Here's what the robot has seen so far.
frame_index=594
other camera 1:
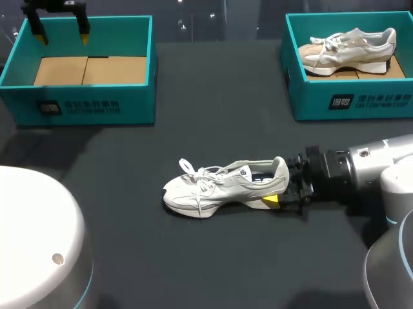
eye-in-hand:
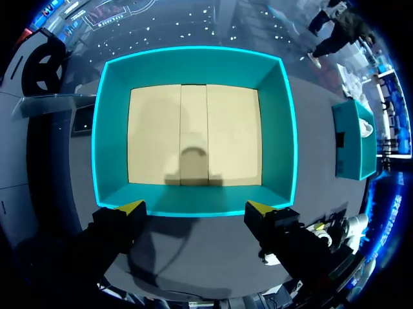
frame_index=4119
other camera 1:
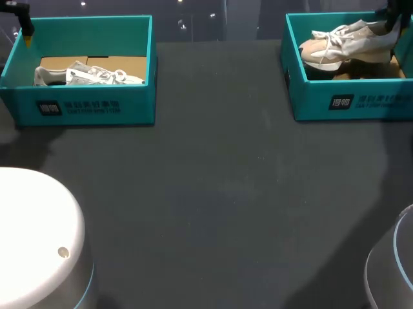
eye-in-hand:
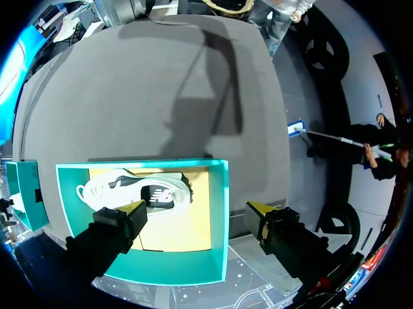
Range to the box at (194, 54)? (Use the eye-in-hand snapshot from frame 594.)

Approximately 210 mm

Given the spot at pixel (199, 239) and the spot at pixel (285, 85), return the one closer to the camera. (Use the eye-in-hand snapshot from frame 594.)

The spot at pixel (285, 85)

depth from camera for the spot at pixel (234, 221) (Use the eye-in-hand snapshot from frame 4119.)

Approximately 366 mm

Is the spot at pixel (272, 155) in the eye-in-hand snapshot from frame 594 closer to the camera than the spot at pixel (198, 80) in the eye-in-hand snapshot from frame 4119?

Yes

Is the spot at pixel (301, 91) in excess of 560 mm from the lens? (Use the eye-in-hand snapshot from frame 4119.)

Yes

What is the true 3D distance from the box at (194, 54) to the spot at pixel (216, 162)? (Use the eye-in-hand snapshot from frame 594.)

Approximately 249 mm

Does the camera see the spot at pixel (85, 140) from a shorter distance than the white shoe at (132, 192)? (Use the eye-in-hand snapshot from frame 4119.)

No

